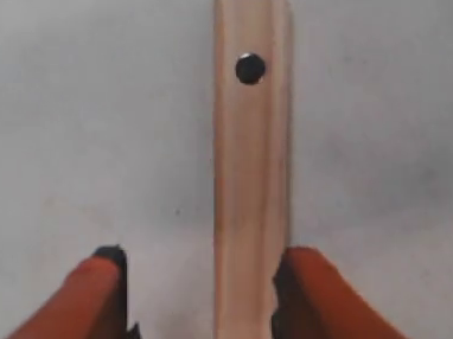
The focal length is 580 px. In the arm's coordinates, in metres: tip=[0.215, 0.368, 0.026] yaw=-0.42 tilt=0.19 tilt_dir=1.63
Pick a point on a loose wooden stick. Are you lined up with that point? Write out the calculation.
Loose wooden stick: pixel (253, 183)
Going straight down, the gripper lands at: (216, 234)
Gap right in the image ≈ 0.009 m
Gap up in the image ≈ 0.014 m
Image right, in the arm's axes = (cos(yaw), sin(yaw)) = (cos(-0.42), sin(-0.42)) = (0.913, -0.408)
Image up, in the arm's axes = (-sin(yaw), cos(yaw)) = (0.408, 0.913)
Move = gap right * image right + gap up * image up = 0.009 * (0.913, -0.408) + 0.014 * (0.408, 0.913) = (0.014, 0.009) m
New position = tip + move = (0.215, 0.368) + (0.014, 0.009) = (0.229, 0.377) m
Length of the move = sqrt(0.014^2 + 0.009^2) = 0.017 m
Lined up (within 0.02 m)? 0.017 < 0.02, so yes
